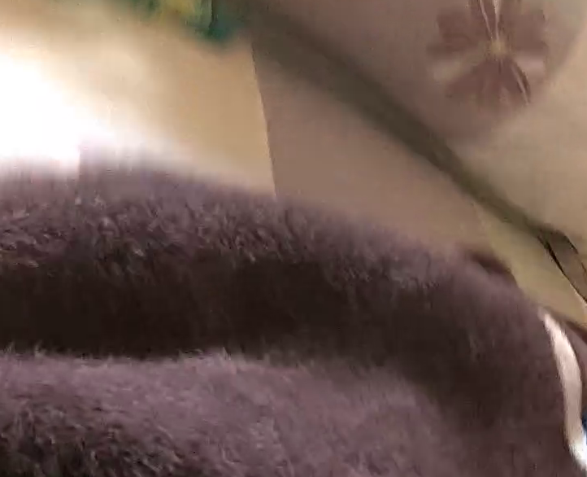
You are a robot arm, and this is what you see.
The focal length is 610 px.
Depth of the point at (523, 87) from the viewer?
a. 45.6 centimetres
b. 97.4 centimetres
a
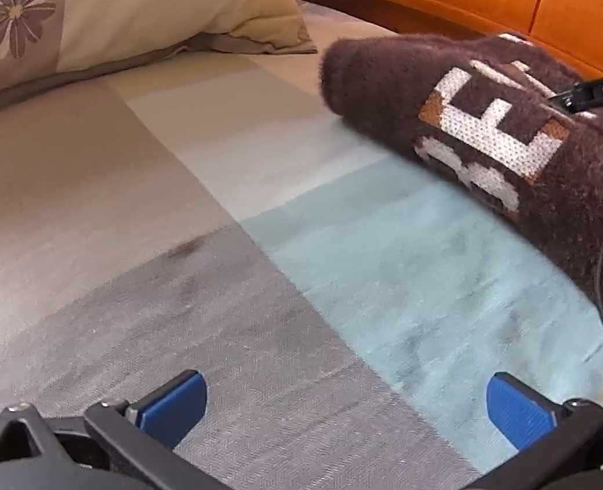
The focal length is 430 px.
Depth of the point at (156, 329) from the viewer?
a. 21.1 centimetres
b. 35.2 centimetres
a
